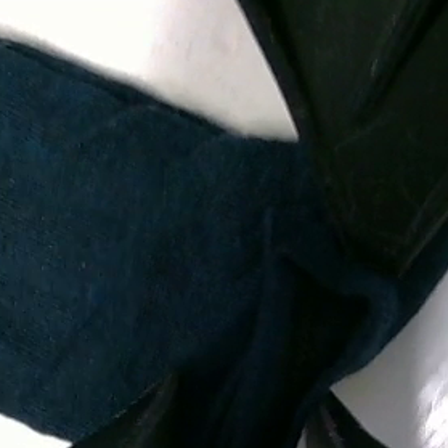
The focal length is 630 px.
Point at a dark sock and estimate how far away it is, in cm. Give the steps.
Pixel: (0, 252)
Edge pixels: (28, 424), (134, 89)
Apparent size = sqrt((134 - 28)^2 + (424 - 89)^2) = 351 px
True size ≈ 8.5 cm
Depth = focal length * true size / apparent size = 630 * 8.5 / 351 = 15.3 cm
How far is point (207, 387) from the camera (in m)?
0.14
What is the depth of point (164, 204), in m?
0.14
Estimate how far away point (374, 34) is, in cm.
10.0
